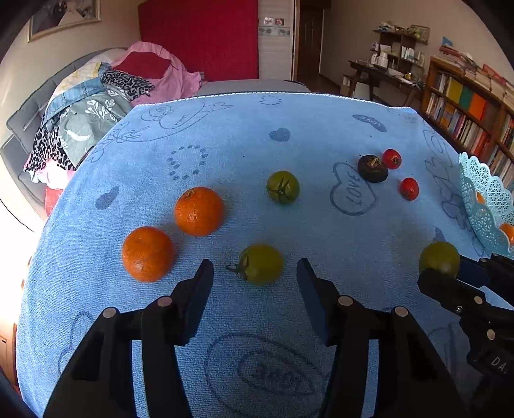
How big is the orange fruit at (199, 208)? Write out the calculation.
True size ~ 3.7 cm
Opposite edges: (199, 186), (199, 236)
Apparent size = 236 - 186 = 50 px
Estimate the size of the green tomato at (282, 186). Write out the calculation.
True size ~ 2.9 cm
Opposite edges: (271, 175), (295, 199)
Apparent size = sqrt((295 - 271)**2 + (199 - 175)**2) = 34 px
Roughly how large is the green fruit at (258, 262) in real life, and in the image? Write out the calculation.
True size ~ 2.8 cm
Opposite edges: (241, 252), (279, 275)
Apparent size = sqrt((279 - 241)**2 + (275 - 252)**2) = 44 px
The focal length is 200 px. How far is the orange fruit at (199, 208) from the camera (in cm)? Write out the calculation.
Distance = focal length * true size / apparent size = 200 * 3.7 / 50 = 14.8 cm
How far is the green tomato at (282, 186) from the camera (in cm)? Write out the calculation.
Distance = focal length * true size / apparent size = 200 * 2.9 / 34 = 17.1 cm
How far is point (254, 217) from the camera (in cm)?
16.7
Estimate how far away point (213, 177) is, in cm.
19.8
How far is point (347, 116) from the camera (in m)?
0.323
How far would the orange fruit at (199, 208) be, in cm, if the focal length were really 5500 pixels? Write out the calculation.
Distance = focal length * true size / apparent size = 5500 * 3.7 / 50 = 407.0 cm
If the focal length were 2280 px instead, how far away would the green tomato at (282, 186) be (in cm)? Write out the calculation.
Distance = focal length * true size / apparent size = 2280 * 2.9 / 34 = 194.5 cm
